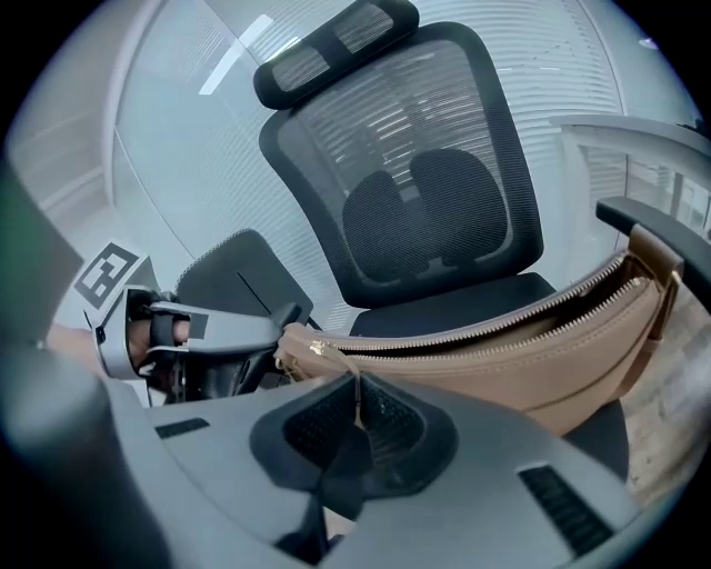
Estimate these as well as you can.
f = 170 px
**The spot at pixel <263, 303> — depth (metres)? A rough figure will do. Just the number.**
0.45

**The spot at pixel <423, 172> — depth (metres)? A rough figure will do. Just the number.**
0.25

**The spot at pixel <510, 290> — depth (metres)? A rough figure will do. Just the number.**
0.28

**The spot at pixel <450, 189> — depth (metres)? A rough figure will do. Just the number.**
0.25

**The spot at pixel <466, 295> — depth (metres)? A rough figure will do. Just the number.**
0.34

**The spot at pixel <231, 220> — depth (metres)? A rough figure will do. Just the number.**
0.63

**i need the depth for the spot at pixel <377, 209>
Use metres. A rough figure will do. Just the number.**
0.31

